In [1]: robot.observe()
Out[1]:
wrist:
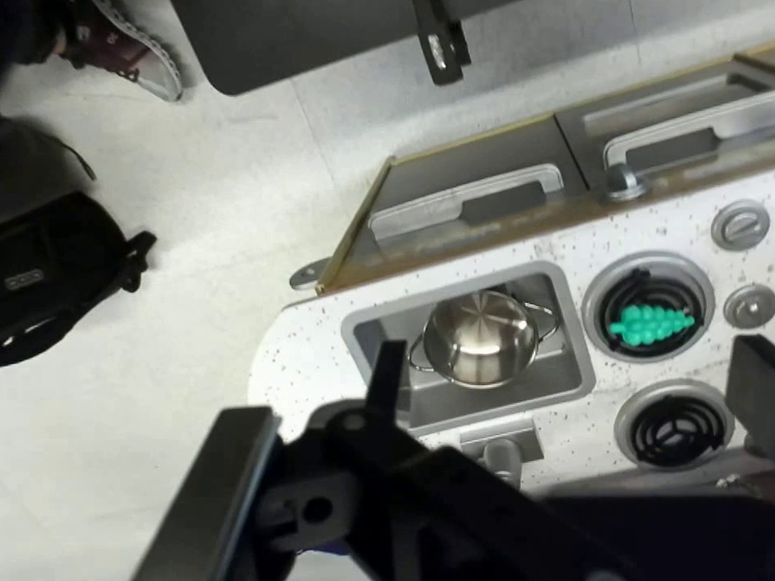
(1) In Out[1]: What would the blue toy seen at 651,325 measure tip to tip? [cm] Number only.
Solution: 8.7
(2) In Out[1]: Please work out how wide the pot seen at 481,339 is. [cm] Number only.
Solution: 13.1
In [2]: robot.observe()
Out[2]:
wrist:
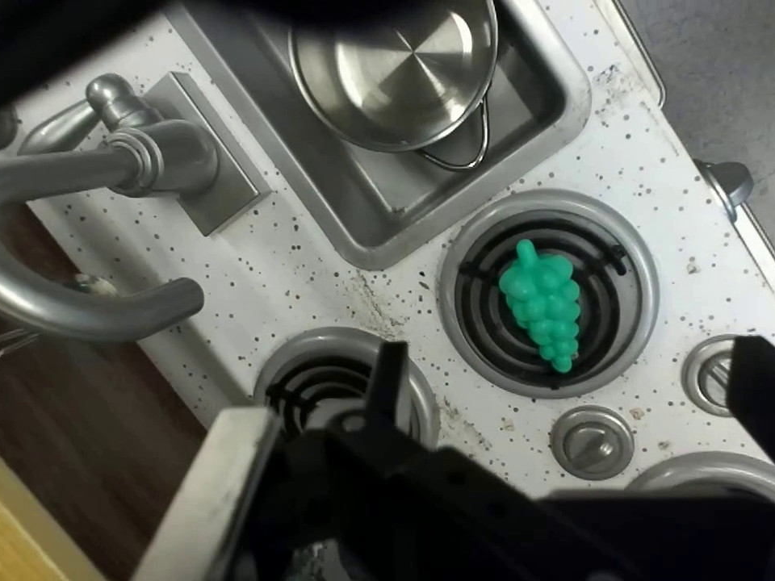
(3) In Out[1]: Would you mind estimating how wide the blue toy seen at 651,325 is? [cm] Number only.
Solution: 4.4
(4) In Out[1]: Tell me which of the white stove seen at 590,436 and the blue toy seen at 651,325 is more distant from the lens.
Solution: white stove
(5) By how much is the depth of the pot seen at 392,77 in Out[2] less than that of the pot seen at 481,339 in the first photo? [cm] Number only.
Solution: 30.3
